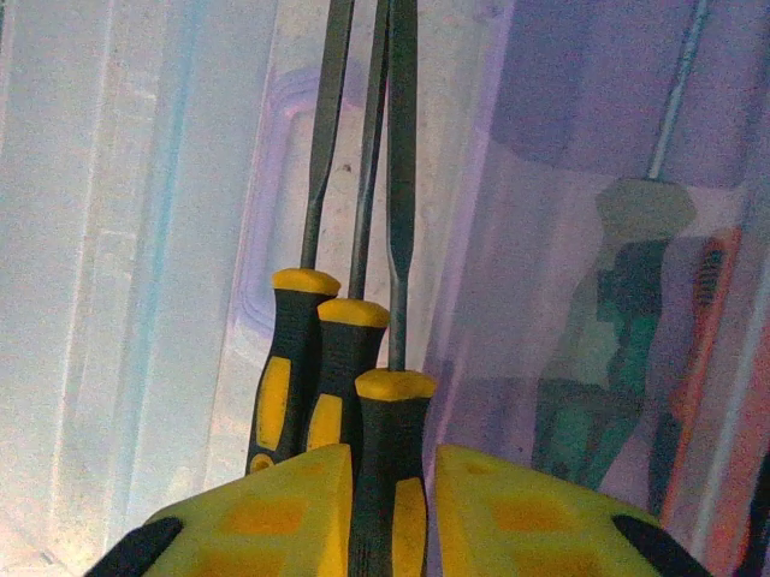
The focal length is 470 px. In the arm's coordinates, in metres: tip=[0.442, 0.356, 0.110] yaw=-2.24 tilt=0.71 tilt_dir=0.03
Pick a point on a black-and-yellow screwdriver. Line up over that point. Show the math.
Black-and-yellow screwdriver: pixel (391, 481)
Where the gripper would land: (409, 459)
Gap right in the picture ≈ -0.003 m
Gap up in the picture ≈ -0.005 m
Picture right, in the arm's axes = (cos(yaw), sin(yaw)) = (cos(-2.24), sin(-2.24)) = (-0.620, -0.784)
Picture up, in the arm's axes = (-sin(yaw), cos(yaw)) = (0.784, -0.620)
Move = gap right × picture right + gap up × picture up = -0.003 × (-0.620, -0.784) + (-0.005) × (0.784, -0.620) = (-0.002, 0.005) m
Goal = tip + move = (0.442, 0.356) + (-0.002, 0.005) = (0.440, 0.361) m
Length of the move = √((-0.002)² + 0.005²) = 0.005 m
Already lined up (within 0.02 m)? 0.005 < 0.02, so yes
